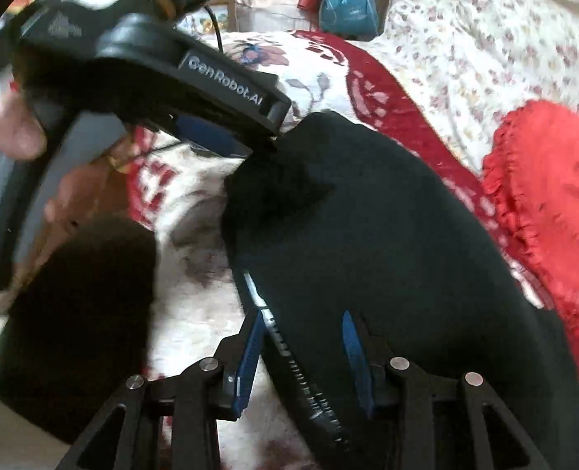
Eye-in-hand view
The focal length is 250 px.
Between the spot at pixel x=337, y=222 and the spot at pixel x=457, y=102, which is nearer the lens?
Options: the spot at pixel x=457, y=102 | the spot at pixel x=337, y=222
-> the spot at pixel x=337, y=222
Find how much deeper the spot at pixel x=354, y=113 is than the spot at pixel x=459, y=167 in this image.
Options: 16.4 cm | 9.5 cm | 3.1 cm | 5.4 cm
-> 5.4 cm
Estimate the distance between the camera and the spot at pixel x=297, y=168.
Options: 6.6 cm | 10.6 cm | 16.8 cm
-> 16.8 cm
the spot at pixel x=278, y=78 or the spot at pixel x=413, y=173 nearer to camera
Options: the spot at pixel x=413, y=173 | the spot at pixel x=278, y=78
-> the spot at pixel x=413, y=173
